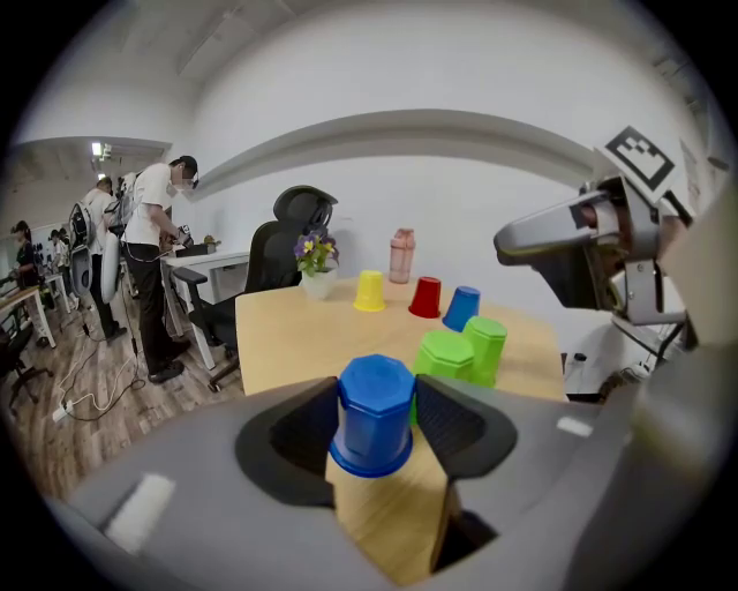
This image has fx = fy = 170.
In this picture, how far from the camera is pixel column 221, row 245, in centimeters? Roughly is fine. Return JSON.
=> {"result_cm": 126}
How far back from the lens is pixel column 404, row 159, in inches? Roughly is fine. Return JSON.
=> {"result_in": 28}
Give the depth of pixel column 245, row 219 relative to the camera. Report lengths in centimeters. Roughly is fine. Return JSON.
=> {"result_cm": 117}
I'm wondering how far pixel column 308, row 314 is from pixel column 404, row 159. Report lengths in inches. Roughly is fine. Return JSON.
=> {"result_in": 34}
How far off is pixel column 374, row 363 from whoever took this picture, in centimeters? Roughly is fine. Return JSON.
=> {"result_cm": 10}
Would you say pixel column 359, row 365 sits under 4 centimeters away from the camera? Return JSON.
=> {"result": false}
